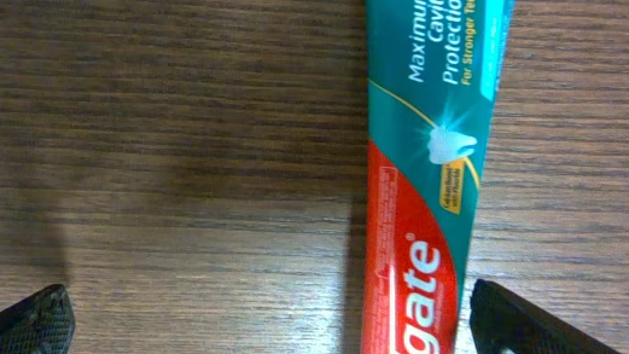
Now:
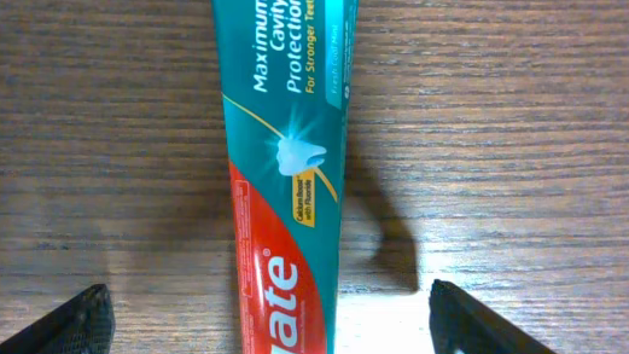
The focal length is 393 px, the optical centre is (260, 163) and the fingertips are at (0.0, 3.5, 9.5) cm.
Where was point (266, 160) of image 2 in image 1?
[416, 148]
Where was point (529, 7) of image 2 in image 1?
out of view
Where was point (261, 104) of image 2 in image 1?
[415, 94]
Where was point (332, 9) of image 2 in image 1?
[493, 2]
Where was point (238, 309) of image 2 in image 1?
[364, 289]
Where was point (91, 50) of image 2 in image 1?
[235, 33]
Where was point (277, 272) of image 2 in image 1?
[419, 256]
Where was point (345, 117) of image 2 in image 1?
[493, 109]
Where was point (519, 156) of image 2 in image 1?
out of view
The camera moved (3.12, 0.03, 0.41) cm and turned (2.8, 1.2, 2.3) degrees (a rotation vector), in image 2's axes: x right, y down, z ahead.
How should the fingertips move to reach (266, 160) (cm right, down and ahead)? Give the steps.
In image 1: (416, 148)
Lens distortion: small
Corrected for the turn = (416, 148) rotated by (-2.8, -1.2, -2.3) degrees = (406, 161)
Shift in x = 406 − 266 = 140 px
Pixels from centre = 406 − 260 = 146 px
Depth = (focal length × move right − pixels from centre × move ahead) / shift = (393 × 3.12 − 146 × 0.41) / 140 = (1226.16 − 59.86) / 140 = 1166.3 / 140 = 8.3 cm
Right of the camera = (x − centre x) × depth / focal length = (266 − 260) × 8.3 / 393 = 0.1 cm
Down from the camera = (y − centre y) × depth / focal length = (160 − 163) × 8.3 / 393 = -0.1 cm
From the fingertips = (right, down, depth) − fingertips = (0.1, -0.1, 8.3) − (0.0, 3.5, 9.5) = (0.1, -3.6, -1.2) cm
Would closing now pinch that exact spot? no
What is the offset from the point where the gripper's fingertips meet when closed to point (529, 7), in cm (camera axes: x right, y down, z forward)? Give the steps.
In image 1: out of view, so can't triangulate
Depth ≈ 9.5 cm
Right of the camera = (x − centre x) × depth / focal length = (529 − 260) × 9.5 / 393 = 6.5 cm
Down from the camera = (y − centre y) × depth / focal length = (7 − 163) × 9.5 / 393 = -3.8 cm
From the fingertips = (right, down, depth) − fingertips = (6.5, -3.8, 9.5) − (0.0, 3.5, 9.5) = (6.5, -7.3, 0.0) cm
Would closing now pinch that exact spot? no
